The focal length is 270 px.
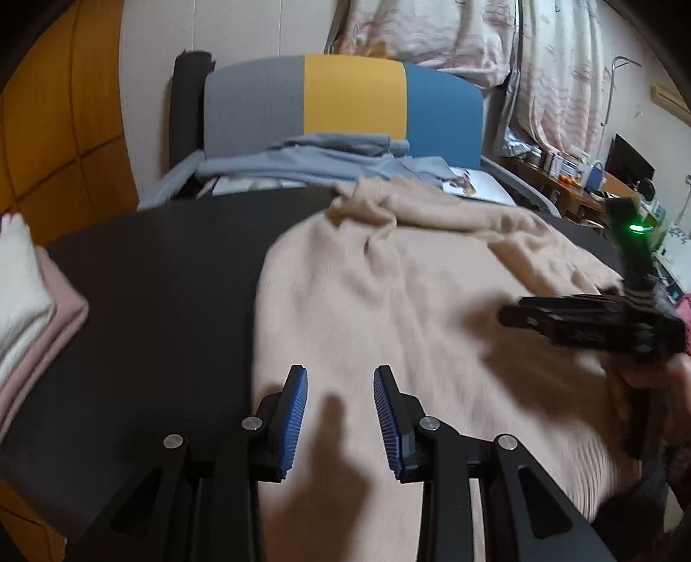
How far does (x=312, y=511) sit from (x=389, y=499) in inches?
1.62

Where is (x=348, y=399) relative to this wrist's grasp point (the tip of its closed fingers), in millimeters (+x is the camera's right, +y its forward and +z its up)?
(4, 17, -24)

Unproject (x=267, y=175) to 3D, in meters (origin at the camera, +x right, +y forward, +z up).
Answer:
(-0.207, 0.660, 0.343)

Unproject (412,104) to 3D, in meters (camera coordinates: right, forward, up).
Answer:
(0.261, 0.755, 0.716)

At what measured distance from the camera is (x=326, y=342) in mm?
170

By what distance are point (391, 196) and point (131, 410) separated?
0.333 m

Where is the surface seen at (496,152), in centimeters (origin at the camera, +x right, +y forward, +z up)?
(82.4, 107.8, 78.1)

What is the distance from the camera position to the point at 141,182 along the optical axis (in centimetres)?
98.2

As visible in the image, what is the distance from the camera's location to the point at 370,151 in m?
0.746

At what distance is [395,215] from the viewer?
28.4cm

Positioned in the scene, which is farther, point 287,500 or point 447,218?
point 447,218

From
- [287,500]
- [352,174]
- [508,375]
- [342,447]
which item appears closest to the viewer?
[287,500]

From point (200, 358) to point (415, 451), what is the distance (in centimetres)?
17.3

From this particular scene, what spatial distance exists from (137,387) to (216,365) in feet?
0.243

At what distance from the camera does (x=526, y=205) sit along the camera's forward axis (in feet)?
2.403

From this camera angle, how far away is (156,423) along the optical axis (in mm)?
138

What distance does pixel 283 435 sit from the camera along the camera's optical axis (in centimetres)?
7.4

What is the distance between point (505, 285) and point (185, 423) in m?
0.309

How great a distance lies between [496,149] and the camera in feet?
3.466

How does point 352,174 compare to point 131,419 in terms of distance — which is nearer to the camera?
point 131,419

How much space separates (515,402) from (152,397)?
26.4cm

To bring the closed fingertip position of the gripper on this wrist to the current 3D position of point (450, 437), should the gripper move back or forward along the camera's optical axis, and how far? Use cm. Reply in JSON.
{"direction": "back", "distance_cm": 6.2}

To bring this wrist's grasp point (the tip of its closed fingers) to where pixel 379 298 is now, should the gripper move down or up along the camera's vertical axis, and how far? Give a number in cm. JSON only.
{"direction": "up", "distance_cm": 3.5}

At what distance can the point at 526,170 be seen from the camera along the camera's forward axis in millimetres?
1006

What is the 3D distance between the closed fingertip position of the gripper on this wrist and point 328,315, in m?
0.058

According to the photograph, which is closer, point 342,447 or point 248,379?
point 342,447

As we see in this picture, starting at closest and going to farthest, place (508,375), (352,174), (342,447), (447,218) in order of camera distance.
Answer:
(342,447)
(508,375)
(447,218)
(352,174)
